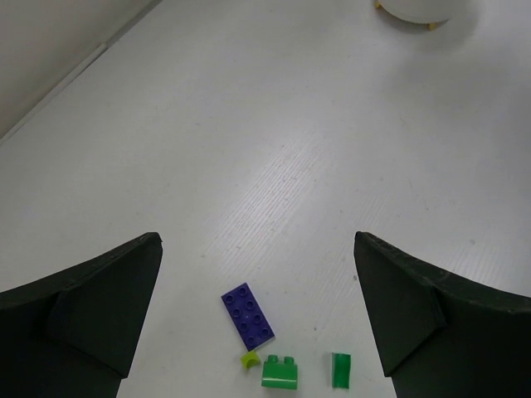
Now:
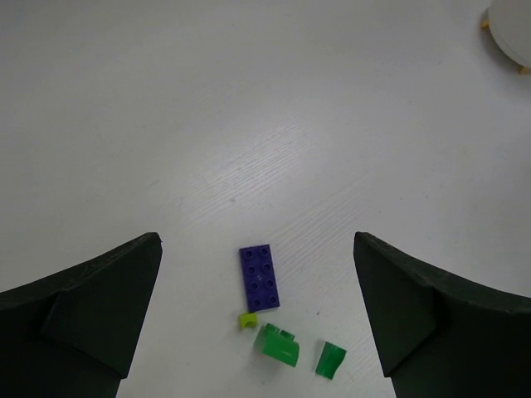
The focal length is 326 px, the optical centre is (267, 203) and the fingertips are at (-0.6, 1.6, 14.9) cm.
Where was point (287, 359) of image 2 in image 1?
[286, 385]
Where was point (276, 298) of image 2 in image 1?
[268, 329]
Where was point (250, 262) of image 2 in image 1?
[234, 305]
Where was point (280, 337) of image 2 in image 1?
[279, 365]
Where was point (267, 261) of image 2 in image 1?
[248, 298]
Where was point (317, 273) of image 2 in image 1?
[300, 290]
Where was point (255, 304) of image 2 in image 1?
[250, 342]
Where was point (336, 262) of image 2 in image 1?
[316, 274]
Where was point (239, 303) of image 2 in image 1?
[238, 346]
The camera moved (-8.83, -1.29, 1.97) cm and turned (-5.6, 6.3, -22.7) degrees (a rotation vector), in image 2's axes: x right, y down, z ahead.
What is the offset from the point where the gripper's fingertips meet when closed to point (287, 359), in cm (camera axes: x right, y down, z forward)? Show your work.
Match in image 1: (286, 385)
Lens distortion: small
Without the rotation = (286, 385) rotated by (5.6, -6.3, 22.7) degrees = (188, 334)
Disparity in x = 188 - 287 = -99 px
Pixels from centre = 188 - 267 = -79 px
Depth = (focal length * move right - pixels from centre * move ahead) / disparity = (326 * (-8.83) - (-79) * 1.97) / (-99) = (-2878.58 - (-155.63)) / (-99) = -2722.95 / (-99) = 27.5 cm
Right of the camera = (x - centre x) * depth / focal length = (287 - 267) * 27.5 / 326 = 1.7 cm
Down from the camera = (y - centre y) * depth / focal length = (359 - 203) * 27.5 / 326 = 13.2 cm
From the fingertips = (right, down, depth) - fingertips = (1.7, 13.2, 27.5) - (-0.6, 1.6, 14.9) = (2.3, 11.6, 12.6) cm
Between the fingers? no
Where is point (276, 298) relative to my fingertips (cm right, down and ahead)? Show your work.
Match in image 1: (268, 329)
Lens distortion: small
Without the rotation = (268, 329) rotated by (5.6, -6.3, 22.7) degrees = (192, 280)
Disparity in x = 192 - 276 = -84 px
Pixels from centre = 192 - 267 = -75 px
Depth = (focal length * move right - pixels from centre * move ahead) / disparity = (326 * (-8.83) - (-75) * 1.97) / (-84) = (-2878.58 - (-147.75)) / (-84) = -2730.83 / (-84) = 32.5 cm
Right of the camera = (x - centre x) * depth / focal length = (276 - 267) * 32.5 / 326 = 0.9 cm
Down from the camera = (y - centre y) * depth / focal length = (298 - 203) * 32.5 / 326 = 9.5 cm
From the fingertips = (right, down, depth) - fingertips = (0.9, 9.5, 32.5) - (-0.6, 1.6, 14.9) = (1.5, 7.9, 17.6) cm
Between the fingers? no
